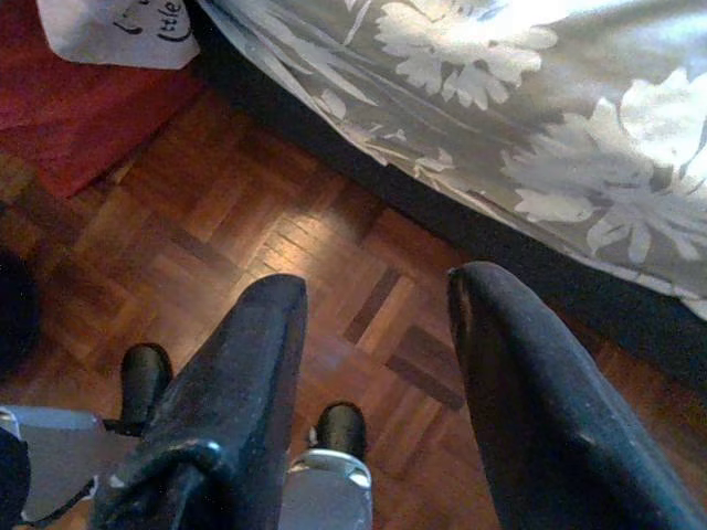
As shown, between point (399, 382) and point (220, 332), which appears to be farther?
point (399, 382)

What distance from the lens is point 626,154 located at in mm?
276

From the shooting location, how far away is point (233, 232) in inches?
26.20

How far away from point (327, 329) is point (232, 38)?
1.318 feet

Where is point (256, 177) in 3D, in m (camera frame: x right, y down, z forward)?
(-0.146, -0.130, 0.673)

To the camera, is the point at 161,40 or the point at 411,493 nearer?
the point at 161,40

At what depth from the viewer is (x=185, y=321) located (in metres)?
0.654

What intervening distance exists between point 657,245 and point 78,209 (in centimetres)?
73.5

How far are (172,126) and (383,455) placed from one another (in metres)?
0.588

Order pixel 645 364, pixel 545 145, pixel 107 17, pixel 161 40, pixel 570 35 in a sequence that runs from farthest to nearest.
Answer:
pixel 645 364, pixel 161 40, pixel 107 17, pixel 545 145, pixel 570 35

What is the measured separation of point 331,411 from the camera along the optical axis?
64.0cm

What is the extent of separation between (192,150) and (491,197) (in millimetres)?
478

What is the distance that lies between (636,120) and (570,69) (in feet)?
0.166

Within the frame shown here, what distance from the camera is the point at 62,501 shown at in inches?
13.69

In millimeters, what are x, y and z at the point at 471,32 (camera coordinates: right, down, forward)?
(72, -140, 265)

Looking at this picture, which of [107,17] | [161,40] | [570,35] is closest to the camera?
[570,35]

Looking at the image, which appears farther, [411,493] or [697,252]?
[411,493]

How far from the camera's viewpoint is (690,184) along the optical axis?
0.899 feet

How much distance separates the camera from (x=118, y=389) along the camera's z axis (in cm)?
64.4

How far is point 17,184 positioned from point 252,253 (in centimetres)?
38.0

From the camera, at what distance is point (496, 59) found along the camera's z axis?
26.9 centimetres

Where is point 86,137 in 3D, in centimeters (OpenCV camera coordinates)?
(-37.7, -17.8, 62.3)

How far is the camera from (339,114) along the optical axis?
428 mm
